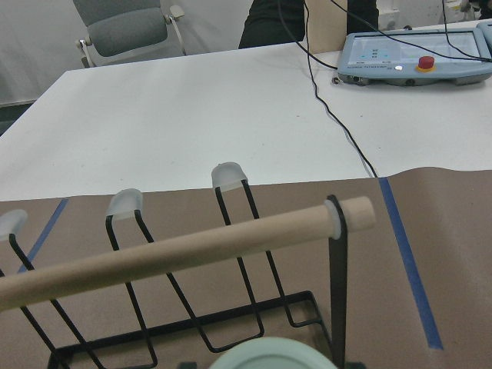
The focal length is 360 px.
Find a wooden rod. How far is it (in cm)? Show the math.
Pixel: (274, 232)
Opposite edges: (161, 240), (168, 272)
Size in the image = sqrt((168 - 161)^2 + (272 - 240)^2) = 33 px
Actual size: about 1.4 cm
Depth = focal length * actual size / size in the image = 360 * 1.4 / 33 = 15.3 cm
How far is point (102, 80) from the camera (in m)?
1.03
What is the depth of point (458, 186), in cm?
38.5
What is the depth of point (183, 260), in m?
0.15
